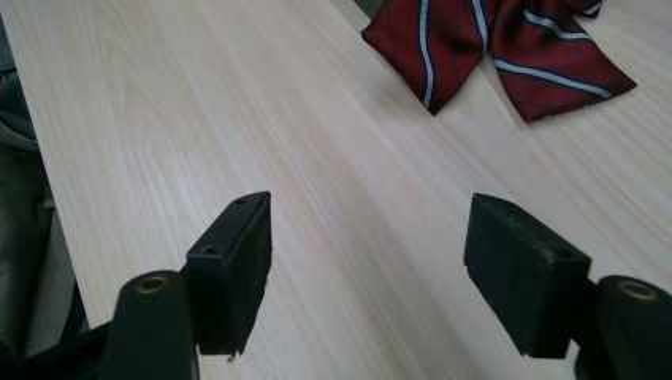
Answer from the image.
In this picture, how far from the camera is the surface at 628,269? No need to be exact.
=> 0.16 meters
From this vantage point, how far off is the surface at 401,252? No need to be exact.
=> 0.17 meters
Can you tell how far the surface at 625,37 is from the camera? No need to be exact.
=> 0.20 meters
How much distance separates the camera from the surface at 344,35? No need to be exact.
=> 0.22 meters
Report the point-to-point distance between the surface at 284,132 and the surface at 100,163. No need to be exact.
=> 0.12 meters
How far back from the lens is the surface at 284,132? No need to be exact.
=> 0.20 meters
